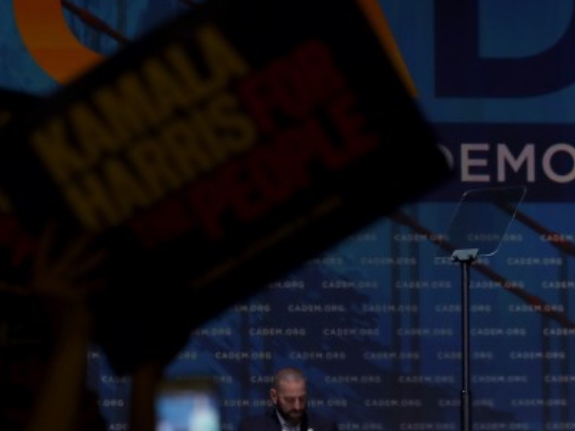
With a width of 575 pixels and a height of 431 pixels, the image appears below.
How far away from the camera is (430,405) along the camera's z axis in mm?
16942

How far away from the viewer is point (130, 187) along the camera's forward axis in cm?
299

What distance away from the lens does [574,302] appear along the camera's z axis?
670 inches

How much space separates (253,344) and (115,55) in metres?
13.9

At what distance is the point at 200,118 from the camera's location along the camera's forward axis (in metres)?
2.97

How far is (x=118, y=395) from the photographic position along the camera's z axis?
16.9 metres

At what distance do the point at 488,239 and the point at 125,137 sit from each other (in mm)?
10850

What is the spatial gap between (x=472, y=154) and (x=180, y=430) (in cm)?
1415

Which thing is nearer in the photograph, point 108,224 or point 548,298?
point 108,224

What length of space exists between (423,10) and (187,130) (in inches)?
565

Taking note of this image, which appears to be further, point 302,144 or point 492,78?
point 492,78

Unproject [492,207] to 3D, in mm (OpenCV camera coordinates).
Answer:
(829, -32, 14082)

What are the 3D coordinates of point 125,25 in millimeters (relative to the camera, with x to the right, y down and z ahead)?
(-790, -931, 17063)

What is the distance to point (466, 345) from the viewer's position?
492 inches

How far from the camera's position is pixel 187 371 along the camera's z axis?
54.7ft

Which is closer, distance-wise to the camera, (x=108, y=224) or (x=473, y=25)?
(x=108, y=224)

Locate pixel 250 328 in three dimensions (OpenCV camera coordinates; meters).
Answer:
(-0.18, 0.55, 16.87)

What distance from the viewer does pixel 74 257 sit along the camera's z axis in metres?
3.05

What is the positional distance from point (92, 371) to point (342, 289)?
1.31 metres

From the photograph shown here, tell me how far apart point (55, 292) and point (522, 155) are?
1424 cm

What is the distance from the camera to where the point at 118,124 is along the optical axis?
296cm
